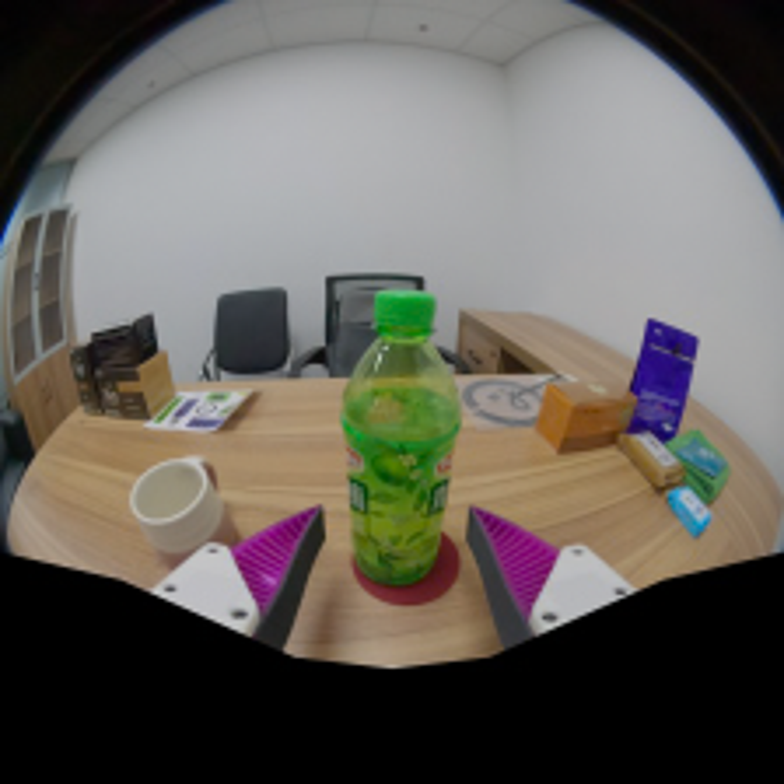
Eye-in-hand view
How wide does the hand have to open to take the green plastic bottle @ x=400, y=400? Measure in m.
0.052
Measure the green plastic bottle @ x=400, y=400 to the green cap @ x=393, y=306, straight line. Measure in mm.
42
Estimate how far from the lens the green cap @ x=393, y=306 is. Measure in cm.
13.1
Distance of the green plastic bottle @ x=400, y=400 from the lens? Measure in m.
0.136
